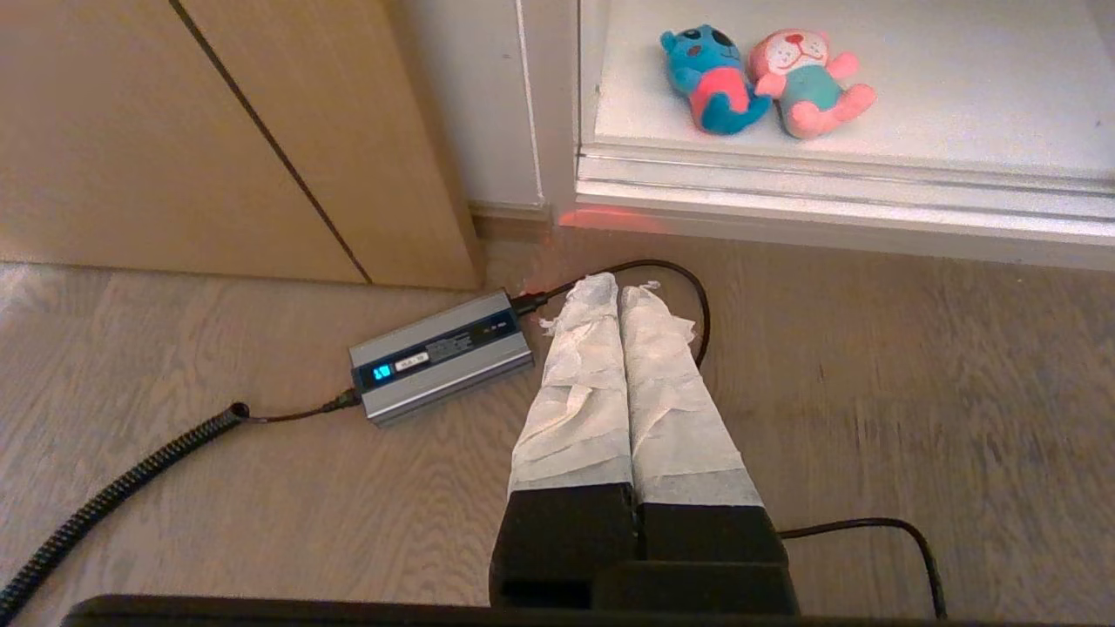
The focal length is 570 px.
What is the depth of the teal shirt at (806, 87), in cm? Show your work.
True span: about 7.3 cm
Edge pixels: (786, 87), (841, 88)
Apparent span = sqrt((841 - 786)^2 + (88 - 87)^2) = 55 px
Distance = focal length * true span / apparent span = 570 * 7.3 / 55 = 75.7 cm
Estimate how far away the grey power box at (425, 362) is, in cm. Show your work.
True span: about 21.7 cm
Edge pixels: (357, 390), (519, 326)
Apparent span = sqrt((519 - 357)^2 + (390 - 326)^2) = 174 px
Distance = focal length * true span / apparent span = 570 * 21.7 / 174 = 71.1 cm
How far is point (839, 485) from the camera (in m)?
0.690
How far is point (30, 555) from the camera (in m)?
0.696
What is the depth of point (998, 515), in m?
0.670
